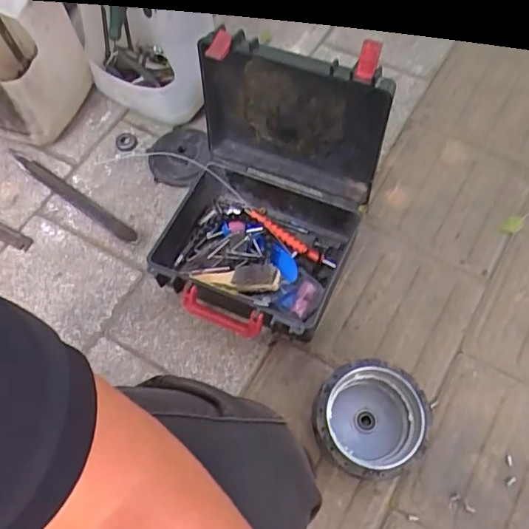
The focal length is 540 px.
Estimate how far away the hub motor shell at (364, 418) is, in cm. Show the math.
Edges: (311, 418), (431, 418)
Actual size ~ 16.4 cm
Size in pixels = 431 - 311 = 120 px
Distance from the camera = focal length * actual size / size in pixels = 540 * 16.4 / 120 = 73.8 cm
